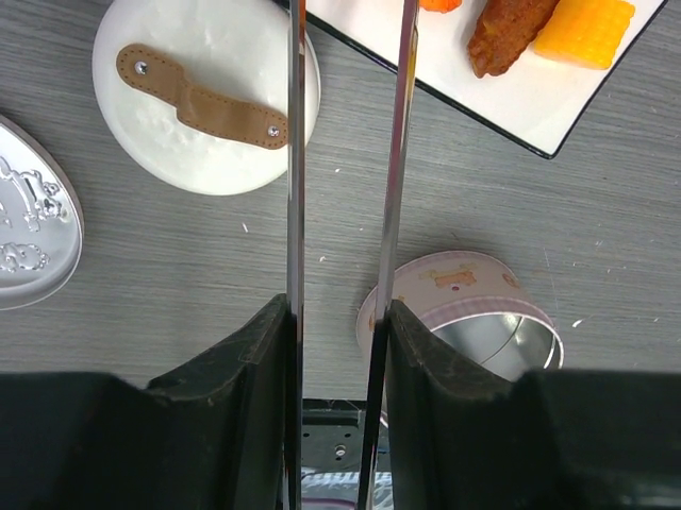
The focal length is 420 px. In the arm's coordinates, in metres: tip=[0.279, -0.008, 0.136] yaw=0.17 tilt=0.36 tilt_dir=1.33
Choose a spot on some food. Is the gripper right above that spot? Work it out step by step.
Food: at (582, 34)
Where the gripper would land: (307, 178)
Gap right in the picture ≈ 0.124 m
Gap up in the picture ≈ 0.081 m
Picture right, in the arm's axes = (cos(yaw), sin(yaw)) = (cos(0.17), sin(0.17)) = (0.986, 0.169)
Picture up, in the arm's axes = (-sin(yaw), cos(yaw)) = (-0.169, 0.986)
Move = gap right × picture right + gap up × picture up = 0.124 × (0.986, 0.169) + 0.081 × (-0.169, 0.986) = (0.109, 0.101) m
Goal = tip + move = (0.279, -0.008) + (0.109, 0.101) = (0.388, 0.093) m
Length of the move = √(0.109² + 0.101²) = 0.149 m
Lined up (within 0.02 m)? 0.149 ≥ 0.02, so no
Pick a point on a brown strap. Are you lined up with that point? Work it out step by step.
Brown strap: at (150, 71)
Where the gripper would land: (307, 178)
Gap right in the picture ≈ -0.071 m
Gap up in the picture ≈ 0.065 m
Picture right, in the arm's axes = (cos(yaw), sin(yaw)) = (cos(0.17), sin(0.17)) = (0.986, 0.169)
Picture up, in the arm's axes = (-sin(yaw), cos(yaw)) = (-0.169, 0.986)
Move = gap right × picture right + gap up × picture up = -0.071 × (0.986, 0.169) + 0.065 × (-0.169, 0.986) = (-0.081, 0.052) m
Goal = tip + move = (0.279, -0.008) + (-0.081, 0.052) = (0.198, 0.044) m
Length of the move = √((-0.081)² + 0.052²) = 0.096 m
Lined up (within 0.02 m)? 0.096 ≥ 0.02, so no
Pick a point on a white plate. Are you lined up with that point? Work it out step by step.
White plate: at (533, 103)
Where the gripper would land: (307, 178)
Gap right in the picture ≈ 0.122 m
Gap up in the picture ≈ 0.046 m
Picture right, in the arm's axes = (cos(yaw), sin(yaw)) = (cos(0.17), sin(0.17)) = (0.986, 0.169)
Picture up, in the arm's axes = (-sin(yaw), cos(yaw)) = (-0.169, 0.986)
Move = gap right × picture right + gap up × picture up = 0.122 × (0.986, 0.169) + 0.046 × (-0.169, 0.986) = (0.113, 0.066) m
Goal = tip + move = (0.279, -0.008) + (0.113, 0.066) = (0.392, 0.058) m
Length of the move = √(0.113² + 0.066²) = 0.131 m
Lined up (within 0.02 m)? 0.131 ≥ 0.02, so no
